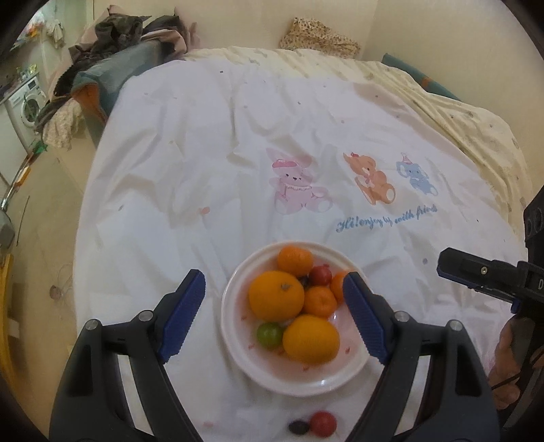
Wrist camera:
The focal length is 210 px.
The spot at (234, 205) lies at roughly 30.1 centimetres from the camera.
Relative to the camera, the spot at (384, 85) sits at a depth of 75.7 centimetres.
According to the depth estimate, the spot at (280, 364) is 19.8 centimetres from the camera.
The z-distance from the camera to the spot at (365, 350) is 20.1 centimetres.
